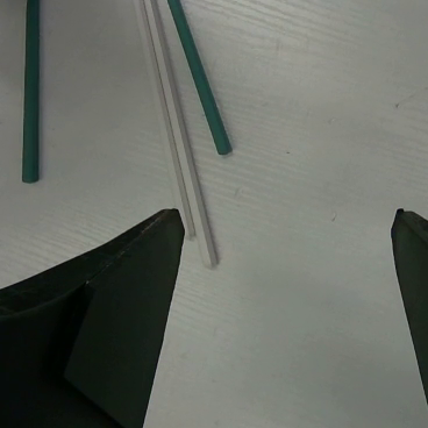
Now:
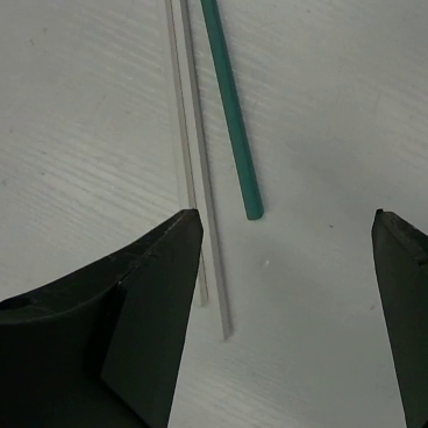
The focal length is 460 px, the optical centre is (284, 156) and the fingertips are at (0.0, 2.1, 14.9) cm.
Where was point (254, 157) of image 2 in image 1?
[218, 103]
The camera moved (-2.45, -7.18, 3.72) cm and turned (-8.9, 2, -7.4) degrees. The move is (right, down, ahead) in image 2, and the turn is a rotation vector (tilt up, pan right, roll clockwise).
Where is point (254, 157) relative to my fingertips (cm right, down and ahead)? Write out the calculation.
In image 1: (218, 103)
Lens distortion: small
With the camera's turn undone = (218, 103) rotated by (8.9, -2, 7.4) degrees = (212, 19)
Disparity in y = 19 - 157 = -138 px
Pixels from centre = 19 - 156 = -137 px
Depth = (focal length * move down - pixels from centre * move ahead) / disparity = (460 * (-7.18) - (-137) * 3.72) / (-138) = (-3302.8 - (-509.64)) / (-138) = -2793.16 / (-138) = 20.2 cm
Right of the camera = (x - centre x) * depth / focal length = (254 - 284) * 20.2 / 460 = -1.3 cm
Down from the camera = (y - centre y) * depth / focal length = (157 - 156) * 20.2 / 460 = 0.0 cm
From the fingertips = (right, down, depth) - fingertips = (-1.3, 0.0, 20.2) - (0.0, 2.1, 14.9) = (-1.3, -2.1, 5.3) cm
Between the fingers? no
